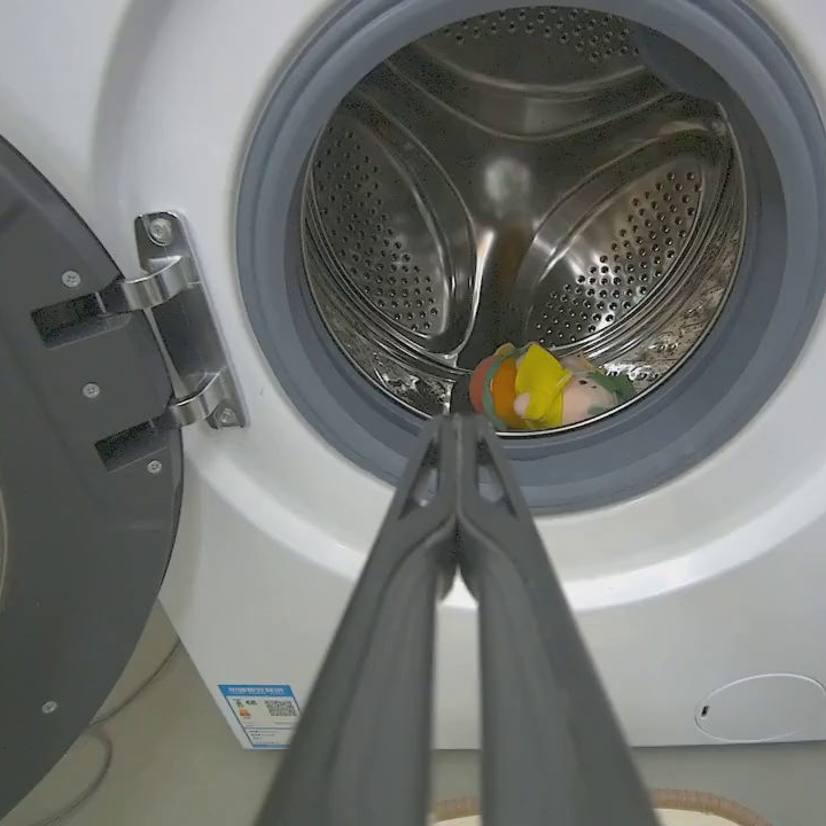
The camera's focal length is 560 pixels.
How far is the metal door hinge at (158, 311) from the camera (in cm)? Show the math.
Actual span ≈ 11.1 cm
Edge pixels: (135, 239), (194, 422)
Span in the image = √((194 − 135)² + (422 − 239)²) = 192 px
Depth = focal length × actual span / span in the image = 560 × 11.1 / 192 = 32.4 cm
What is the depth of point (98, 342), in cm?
28.3
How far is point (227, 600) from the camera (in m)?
0.443
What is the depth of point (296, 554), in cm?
41.5
